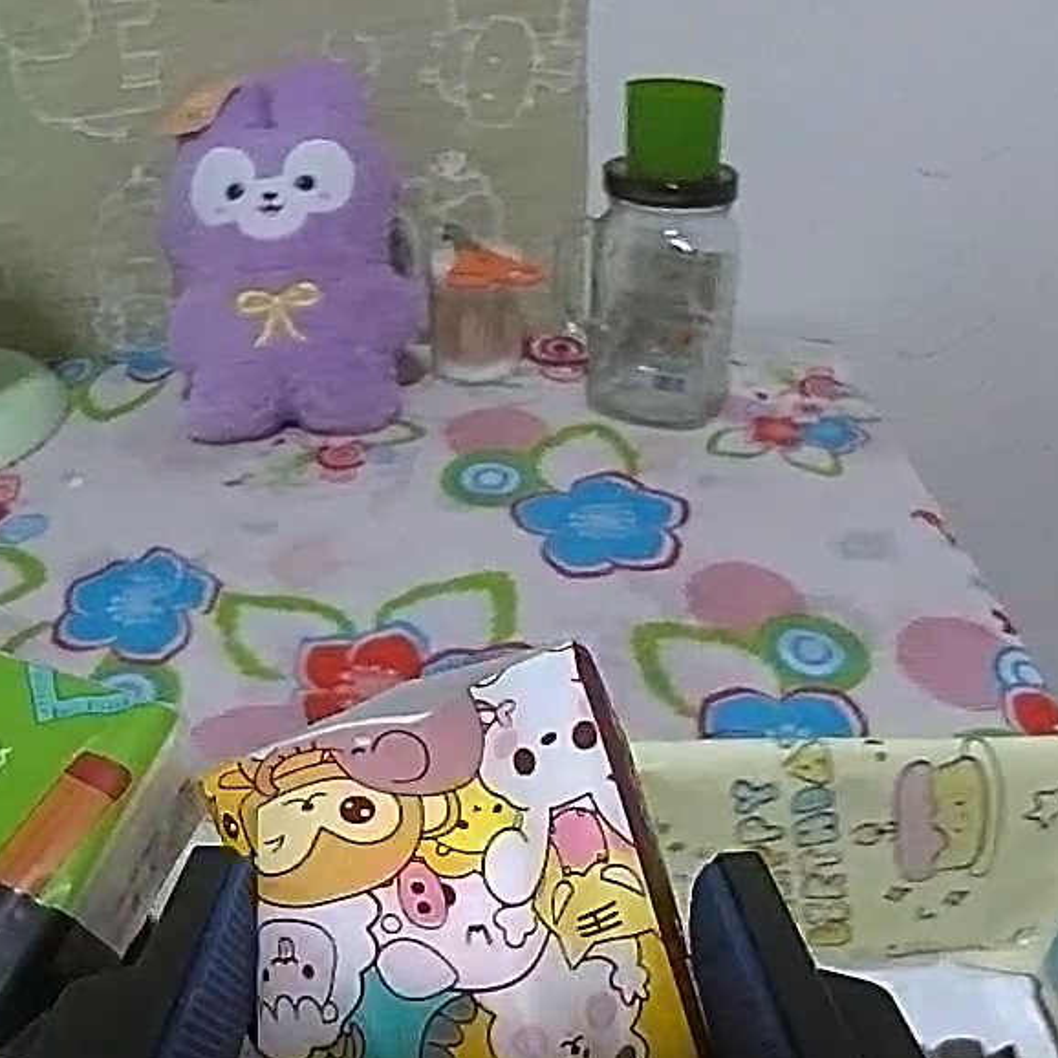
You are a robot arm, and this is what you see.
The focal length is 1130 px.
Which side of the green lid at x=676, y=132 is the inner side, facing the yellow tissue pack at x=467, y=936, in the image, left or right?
Left
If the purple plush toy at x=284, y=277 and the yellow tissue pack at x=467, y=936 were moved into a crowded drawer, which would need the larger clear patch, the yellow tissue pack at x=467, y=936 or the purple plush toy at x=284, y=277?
The purple plush toy
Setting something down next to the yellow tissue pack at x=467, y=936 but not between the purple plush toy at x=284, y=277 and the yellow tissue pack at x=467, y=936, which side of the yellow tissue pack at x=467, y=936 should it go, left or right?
Right
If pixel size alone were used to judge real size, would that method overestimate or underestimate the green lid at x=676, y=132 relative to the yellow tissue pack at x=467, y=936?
Underestimate
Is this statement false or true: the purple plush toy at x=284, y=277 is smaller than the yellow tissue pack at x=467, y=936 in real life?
False
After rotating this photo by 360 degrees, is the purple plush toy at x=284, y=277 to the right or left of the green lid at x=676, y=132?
Left
